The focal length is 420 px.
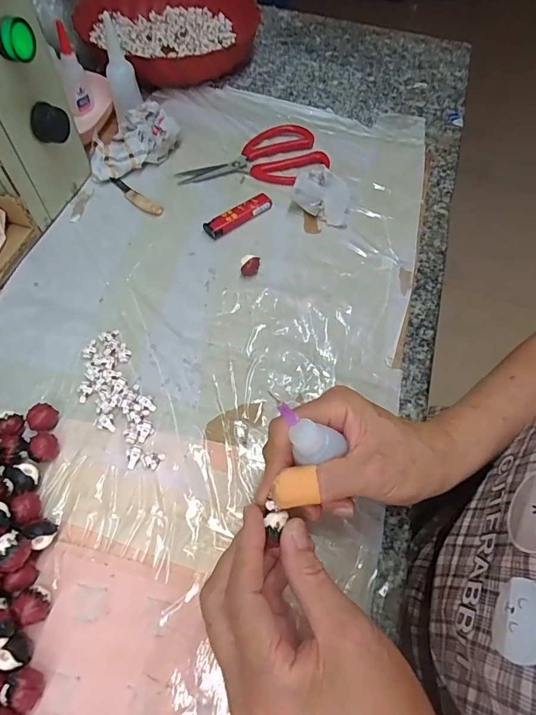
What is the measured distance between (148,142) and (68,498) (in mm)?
379

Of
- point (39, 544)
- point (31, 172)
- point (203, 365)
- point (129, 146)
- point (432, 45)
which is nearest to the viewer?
point (39, 544)

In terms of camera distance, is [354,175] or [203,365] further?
[354,175]

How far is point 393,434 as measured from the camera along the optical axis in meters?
0.245

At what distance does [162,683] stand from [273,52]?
771mm

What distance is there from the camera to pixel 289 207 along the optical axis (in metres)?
0.440

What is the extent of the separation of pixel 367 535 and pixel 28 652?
0.706 ft

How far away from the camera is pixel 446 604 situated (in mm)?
218

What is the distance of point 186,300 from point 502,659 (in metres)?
0.320

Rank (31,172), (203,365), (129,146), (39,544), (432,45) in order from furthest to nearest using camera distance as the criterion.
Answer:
(432,45) > (129,146) > (31,172) > (203,365) > (39,544)

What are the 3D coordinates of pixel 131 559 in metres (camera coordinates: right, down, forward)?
(-0.089, 0.130, 0.273)

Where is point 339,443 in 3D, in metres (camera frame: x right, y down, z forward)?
(0.041, 0.049, 0.241)

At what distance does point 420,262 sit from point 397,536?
0.875ft

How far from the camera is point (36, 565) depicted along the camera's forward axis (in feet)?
0.882

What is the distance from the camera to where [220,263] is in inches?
15.66

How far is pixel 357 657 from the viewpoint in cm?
18.4

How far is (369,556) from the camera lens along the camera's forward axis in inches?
11.11

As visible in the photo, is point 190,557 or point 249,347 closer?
point 190,557

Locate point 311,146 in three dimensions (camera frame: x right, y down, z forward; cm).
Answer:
(5.2, -24.8, 49.4)

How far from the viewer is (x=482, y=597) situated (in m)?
0.197

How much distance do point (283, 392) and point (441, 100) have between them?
1.690 feet

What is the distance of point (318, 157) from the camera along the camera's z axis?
18.77 inches

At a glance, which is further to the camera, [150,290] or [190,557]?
[150,290]
